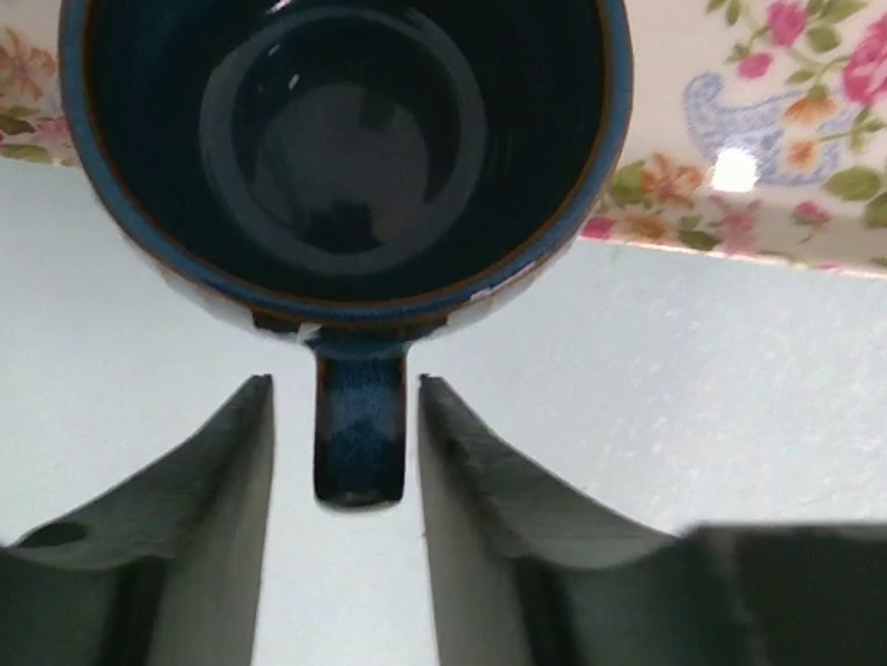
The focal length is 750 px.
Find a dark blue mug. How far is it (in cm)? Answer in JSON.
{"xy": [346, 56], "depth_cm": 13.1}
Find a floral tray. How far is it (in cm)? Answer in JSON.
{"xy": [855, 11], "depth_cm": 15.7}
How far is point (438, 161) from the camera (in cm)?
12.8
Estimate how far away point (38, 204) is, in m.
0.182
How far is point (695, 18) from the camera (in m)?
0.159
